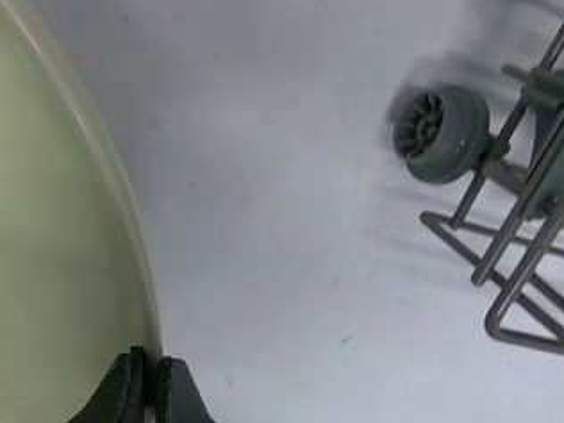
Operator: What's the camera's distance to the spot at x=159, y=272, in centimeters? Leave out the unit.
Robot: 27.5
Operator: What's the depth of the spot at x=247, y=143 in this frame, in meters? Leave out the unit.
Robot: 0.266
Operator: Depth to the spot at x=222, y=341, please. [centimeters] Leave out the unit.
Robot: 30.5
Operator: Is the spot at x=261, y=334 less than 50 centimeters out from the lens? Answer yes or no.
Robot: yes
